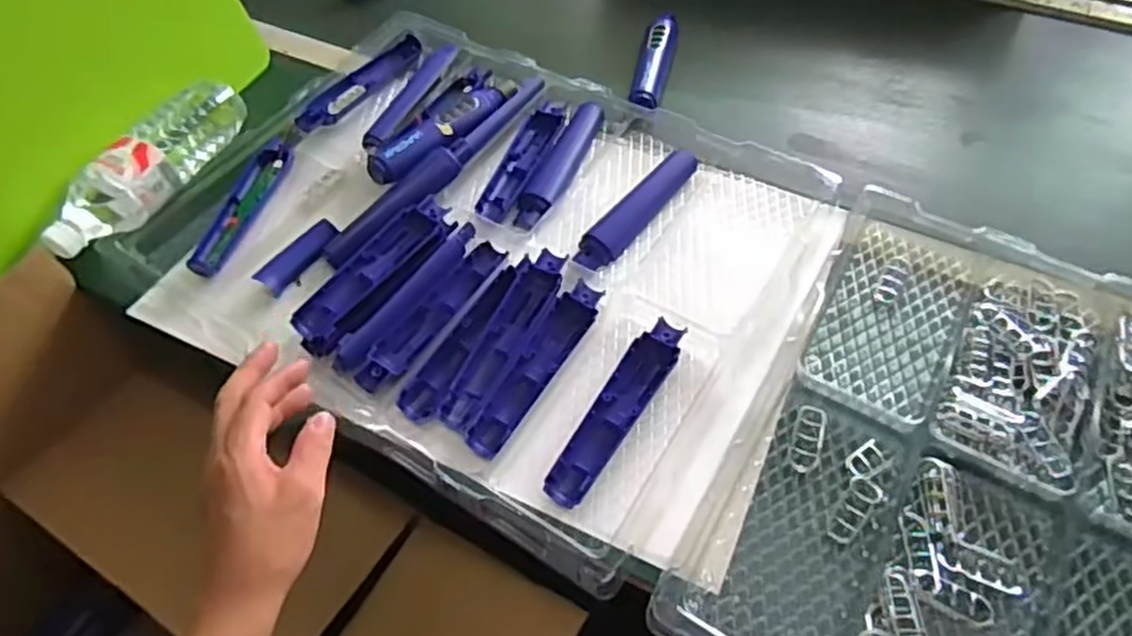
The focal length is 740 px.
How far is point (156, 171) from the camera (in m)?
0.70
